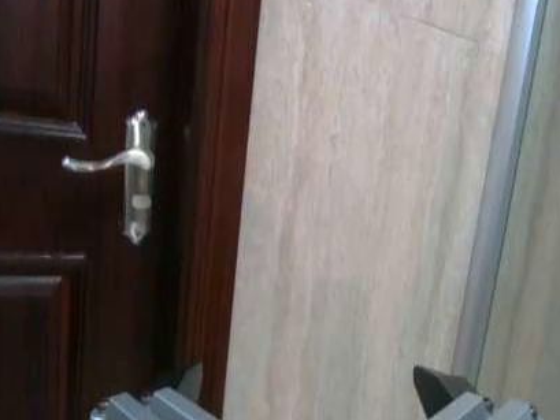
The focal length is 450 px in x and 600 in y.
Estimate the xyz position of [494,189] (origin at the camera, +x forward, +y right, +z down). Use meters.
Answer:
(0.836, 0.411, -0.029)

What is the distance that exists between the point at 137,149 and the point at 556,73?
718 millimetres

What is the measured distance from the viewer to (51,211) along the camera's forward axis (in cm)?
62.2

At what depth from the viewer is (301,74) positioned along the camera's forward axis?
2.140 feet

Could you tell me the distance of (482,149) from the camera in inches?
32.74

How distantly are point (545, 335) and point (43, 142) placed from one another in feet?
2.731

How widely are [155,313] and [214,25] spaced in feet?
1.127

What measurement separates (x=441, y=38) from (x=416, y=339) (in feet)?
1.349

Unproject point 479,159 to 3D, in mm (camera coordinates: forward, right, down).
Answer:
(831, 379, -72)

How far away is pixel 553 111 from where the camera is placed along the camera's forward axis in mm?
776

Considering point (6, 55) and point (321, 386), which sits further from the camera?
point (321, 386)

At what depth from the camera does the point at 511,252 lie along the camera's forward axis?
824 mm

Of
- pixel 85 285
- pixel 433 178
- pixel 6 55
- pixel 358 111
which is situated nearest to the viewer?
pixel 6 55

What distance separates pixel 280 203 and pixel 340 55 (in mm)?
191

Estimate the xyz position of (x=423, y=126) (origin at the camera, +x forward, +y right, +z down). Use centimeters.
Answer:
(76.2, 24.9, -10.8)

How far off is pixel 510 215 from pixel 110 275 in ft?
2.337

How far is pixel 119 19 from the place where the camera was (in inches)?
24.53

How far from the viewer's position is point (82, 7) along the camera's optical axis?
60.3 centimetres

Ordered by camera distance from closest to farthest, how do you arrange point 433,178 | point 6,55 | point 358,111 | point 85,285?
point 6,55 → point 85,285 → point 358,111 → point 433,178

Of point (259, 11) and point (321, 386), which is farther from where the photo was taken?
point (321, 386)

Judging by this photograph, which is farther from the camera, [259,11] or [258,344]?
[258,344]

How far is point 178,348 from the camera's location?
2.120 feet

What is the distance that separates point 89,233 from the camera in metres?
0.647
